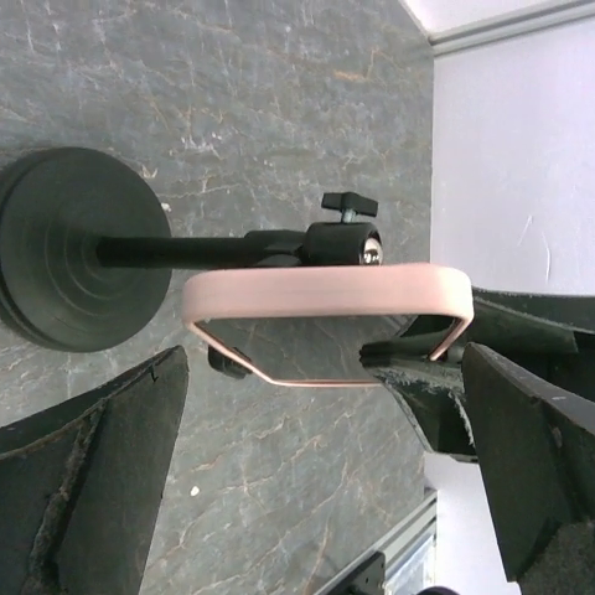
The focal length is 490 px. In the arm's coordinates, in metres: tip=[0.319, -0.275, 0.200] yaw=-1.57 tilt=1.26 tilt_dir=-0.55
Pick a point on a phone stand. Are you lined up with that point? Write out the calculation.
Phone stand: at (77, 251)
Going straight down, the gripper lands at: (251, 357)
Offset right in the picture ≈ 0.022 m (measured in the arm's xy plane; from this camera angle, the point appears left of the landing spot)
Offset up in the picture ≈ 0.053 m
Picture right, in the arm's axes = (cos(yaw), sin(yaw)) = (cos(-1.57), sin(-1.57)) = (0.001, -1.000)
Picture up, in the arm's axes = (-sin(yaw), cos(yaw)) = (1.000, 0.001)
Move = offset right * picture right + offset up * picture up = 0.022 * (0.001, -1.000) + 0.053 * (1.000, 0.001) = (0.053, -0.022) m
Goal = tip + move = (0.319, -0.275) + (0.053, -0.022) = (0.372, -0.297) m
Length of the move = sqrt(0.053^2 + (-0.022)^2) = 0.057 m
Lined up (within 0.02 m)? 0.057 >= 0.02, so no
